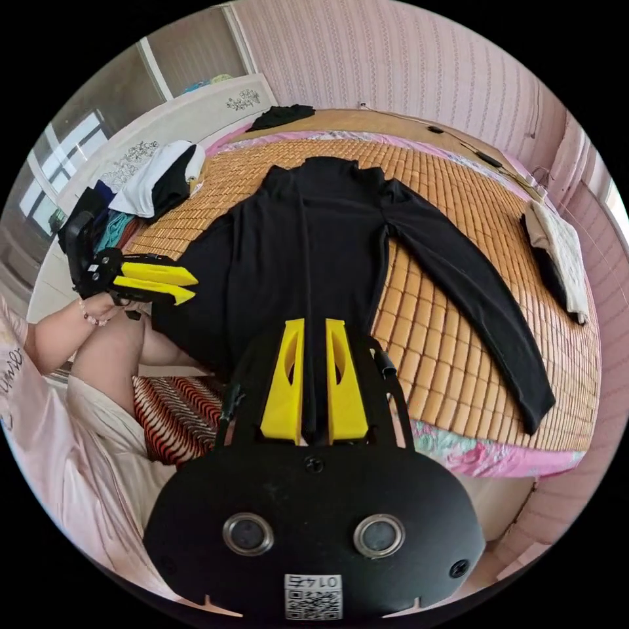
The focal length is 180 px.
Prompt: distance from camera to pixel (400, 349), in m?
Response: 0.257

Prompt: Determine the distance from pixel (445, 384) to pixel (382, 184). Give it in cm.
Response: 50.7

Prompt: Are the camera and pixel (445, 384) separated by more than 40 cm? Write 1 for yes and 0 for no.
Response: 0

